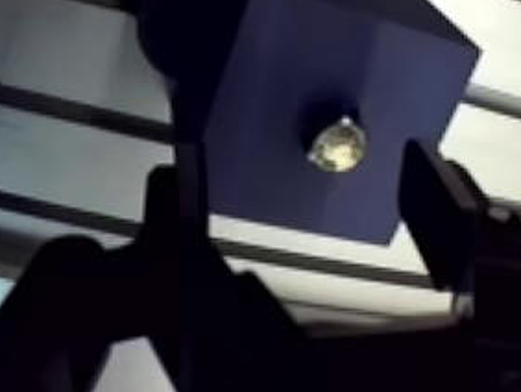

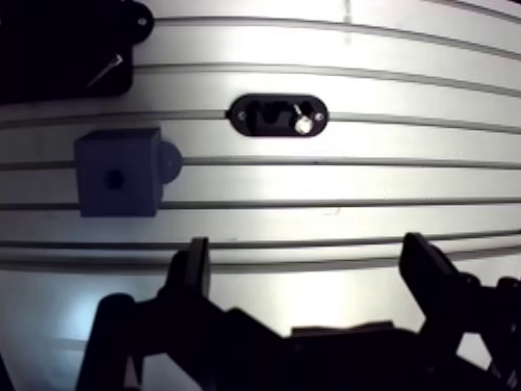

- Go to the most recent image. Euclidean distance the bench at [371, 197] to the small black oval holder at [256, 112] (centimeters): 17.3
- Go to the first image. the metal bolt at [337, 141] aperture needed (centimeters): 1.6
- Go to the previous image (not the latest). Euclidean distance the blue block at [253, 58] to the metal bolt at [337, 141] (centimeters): 3.4
